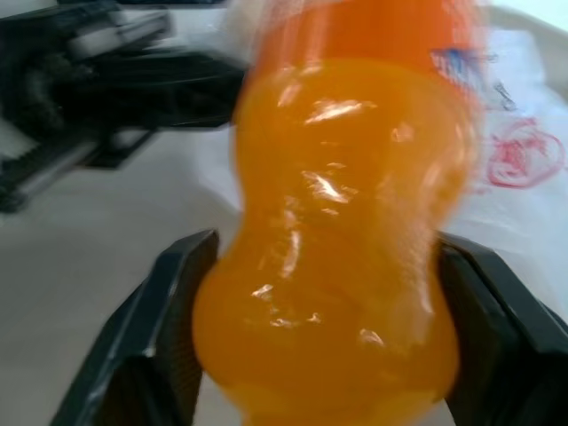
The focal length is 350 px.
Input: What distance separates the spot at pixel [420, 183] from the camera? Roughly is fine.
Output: I'd say 7 centimetres.
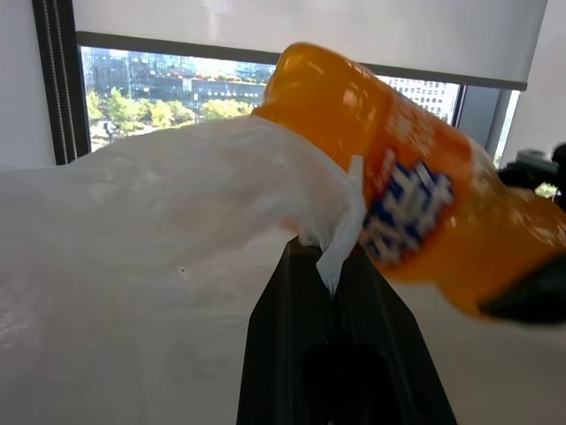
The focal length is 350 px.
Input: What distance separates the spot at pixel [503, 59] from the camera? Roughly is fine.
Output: I'd say 93 centimetres.
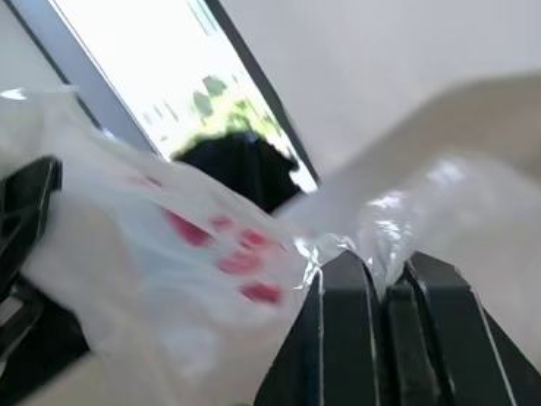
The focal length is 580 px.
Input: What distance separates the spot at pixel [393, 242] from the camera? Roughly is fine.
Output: I'd say 10 centimetres.
